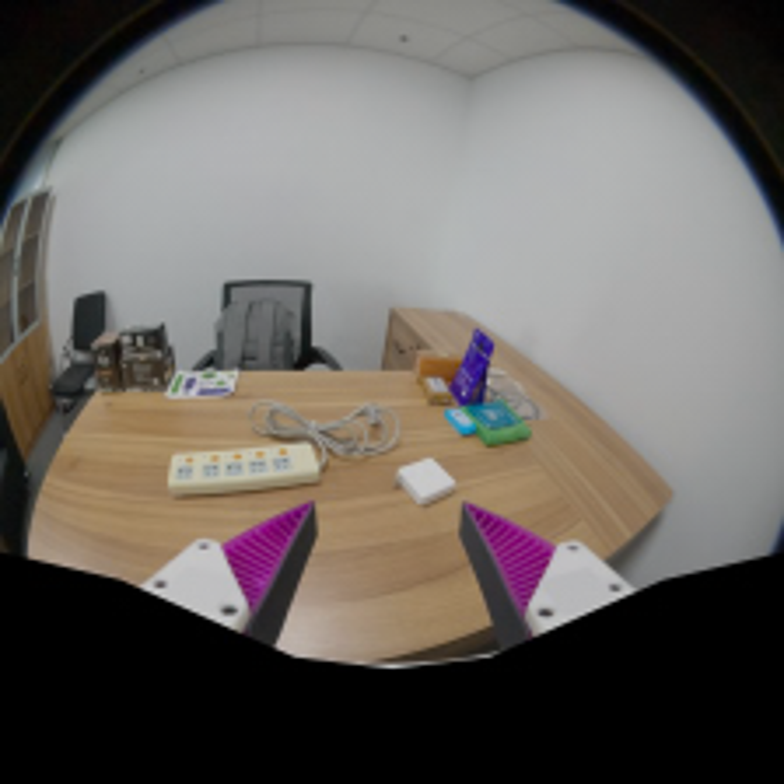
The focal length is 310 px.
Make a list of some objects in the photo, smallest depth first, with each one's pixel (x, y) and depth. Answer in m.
- white power strip: [229, 470], 0.432 m
- white square box: [425, 481], 0.502 m
- brown cardboard box: [141, 369], 0.564 m
- white cable: [348, 439], 0.602 m
- green box: [495, 421], 0.704 m
- purple package: [467, 386], 0.786 m
- brown cardboard box: [435, 372], 0.880 m
- gray backpack: [250, 334], 1.092 m
- black office chair: [295, 295], 1.256 m
- wooden cabinet: [404, 341], 1.432 m

